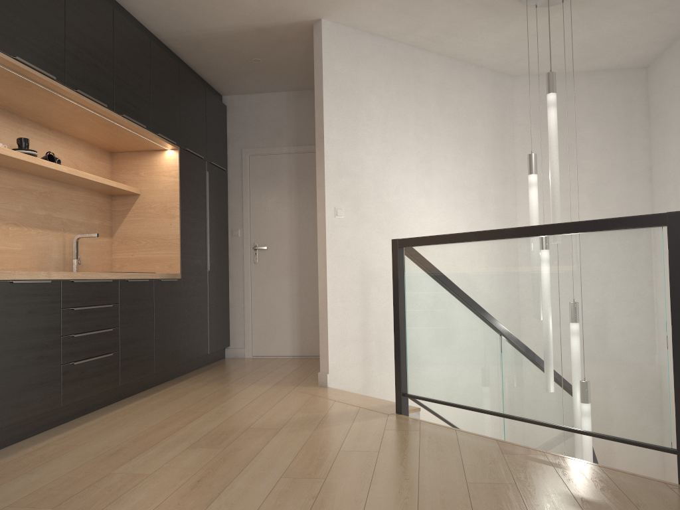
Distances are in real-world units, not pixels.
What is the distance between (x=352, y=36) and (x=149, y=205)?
213cm

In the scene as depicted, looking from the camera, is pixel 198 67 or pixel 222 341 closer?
pixel 198 67

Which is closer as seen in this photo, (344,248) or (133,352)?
(133,352)

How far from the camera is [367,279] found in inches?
177

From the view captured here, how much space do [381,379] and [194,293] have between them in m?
1.79

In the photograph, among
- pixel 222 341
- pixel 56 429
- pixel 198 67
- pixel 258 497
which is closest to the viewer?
pixel 258 497

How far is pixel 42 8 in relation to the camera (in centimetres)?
314

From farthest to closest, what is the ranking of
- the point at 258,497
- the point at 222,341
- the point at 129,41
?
the point at 222,341 → the point at 129,41 → the point at 258,497

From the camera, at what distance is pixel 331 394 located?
13.0 feet

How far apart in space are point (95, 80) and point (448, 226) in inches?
116

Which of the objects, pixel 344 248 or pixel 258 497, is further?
pixel 344 248

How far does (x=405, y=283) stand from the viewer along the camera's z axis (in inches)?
132

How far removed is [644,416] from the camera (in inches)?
89.9

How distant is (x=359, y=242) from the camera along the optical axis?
4.47m

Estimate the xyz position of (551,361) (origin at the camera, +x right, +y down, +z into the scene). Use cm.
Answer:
(94, 47, 261)

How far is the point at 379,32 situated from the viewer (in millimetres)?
4618

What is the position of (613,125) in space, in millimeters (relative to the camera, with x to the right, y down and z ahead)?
(2576, -1224, 5552)

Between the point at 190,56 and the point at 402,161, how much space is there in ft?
6.65

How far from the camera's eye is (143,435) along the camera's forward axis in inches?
118

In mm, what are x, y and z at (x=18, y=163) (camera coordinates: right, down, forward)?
(-1934, -550, 3548)

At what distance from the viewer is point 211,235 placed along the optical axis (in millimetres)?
5550

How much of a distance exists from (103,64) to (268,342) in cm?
314

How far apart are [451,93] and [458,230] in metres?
1.20
